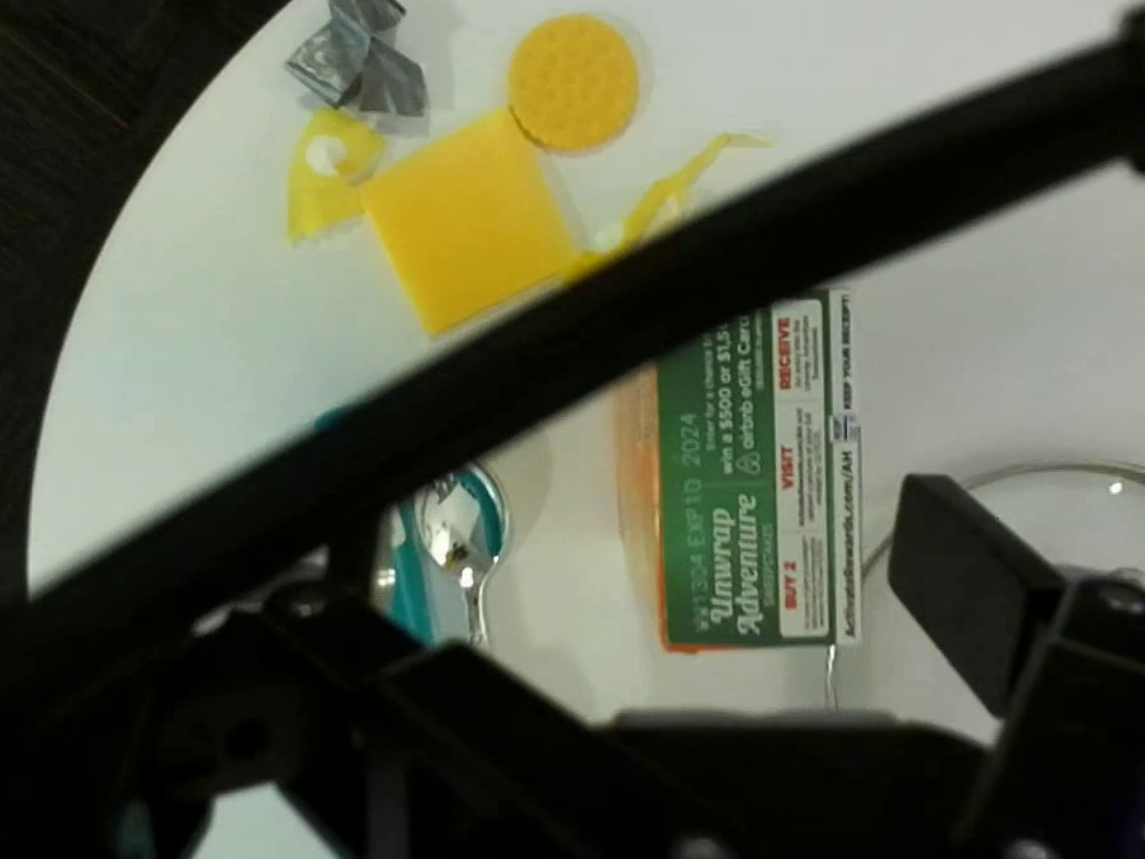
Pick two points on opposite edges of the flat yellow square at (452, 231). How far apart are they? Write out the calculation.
Real size ≈ 6.5 cm
Edges: (391, 262), (547, 184)
Size in the image = √((547 - 391)² + (262 - 184)²) = 174 px
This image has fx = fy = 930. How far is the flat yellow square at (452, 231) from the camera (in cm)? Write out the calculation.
Distance from the camera = focal length × real size / size in the image = 930 × 6.5 / 174 = 34.7 cm
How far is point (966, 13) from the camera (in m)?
0.327
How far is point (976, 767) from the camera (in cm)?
8.6
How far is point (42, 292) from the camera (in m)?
1.112
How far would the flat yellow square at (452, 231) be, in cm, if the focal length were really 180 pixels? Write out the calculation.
Distance from the camera = focal length × real size / size in the image = 180 × 6.5 / 174 = 6.7 cm
